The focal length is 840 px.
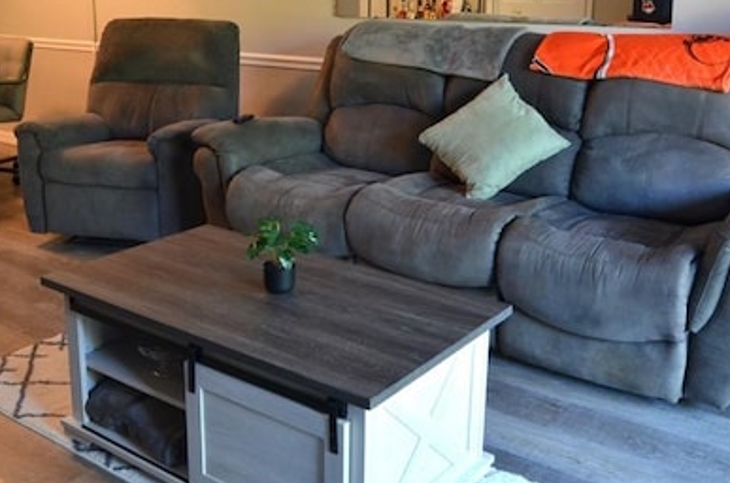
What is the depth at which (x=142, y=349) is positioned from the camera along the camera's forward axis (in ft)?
7.46

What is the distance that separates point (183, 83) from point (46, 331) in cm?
162

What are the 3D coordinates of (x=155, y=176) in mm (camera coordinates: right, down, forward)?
(-899, -284, 3777)

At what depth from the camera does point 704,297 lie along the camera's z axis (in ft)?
7.45

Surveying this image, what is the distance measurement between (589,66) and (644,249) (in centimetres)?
94

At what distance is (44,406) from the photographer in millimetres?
2578

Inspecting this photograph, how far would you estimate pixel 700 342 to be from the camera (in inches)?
92.6

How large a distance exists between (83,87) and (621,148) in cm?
396

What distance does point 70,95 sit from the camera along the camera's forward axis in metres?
5.82

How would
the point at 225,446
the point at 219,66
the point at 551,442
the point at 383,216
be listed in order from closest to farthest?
the point at 225,446 → the point at 551,442 → the point at 383,216 → the point at 219,66

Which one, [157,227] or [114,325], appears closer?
[114,325]

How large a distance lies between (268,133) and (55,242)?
4.18 ft

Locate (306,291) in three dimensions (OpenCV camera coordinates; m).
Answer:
(-0.14, 0.13, 2.16)

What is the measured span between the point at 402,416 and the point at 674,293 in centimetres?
95

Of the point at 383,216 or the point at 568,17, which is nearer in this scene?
the point at 383,216

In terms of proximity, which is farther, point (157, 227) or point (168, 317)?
point (157, 227)

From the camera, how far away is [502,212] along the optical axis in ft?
8.95

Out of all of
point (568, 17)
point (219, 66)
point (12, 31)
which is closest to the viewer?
point (568, 17)

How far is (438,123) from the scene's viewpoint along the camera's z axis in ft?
10.8

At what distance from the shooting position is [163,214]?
12.5 feet

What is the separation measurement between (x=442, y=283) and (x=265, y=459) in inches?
40.9

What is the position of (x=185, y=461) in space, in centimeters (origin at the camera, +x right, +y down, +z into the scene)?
(-43, 54, 214)

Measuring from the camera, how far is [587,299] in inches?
95.0
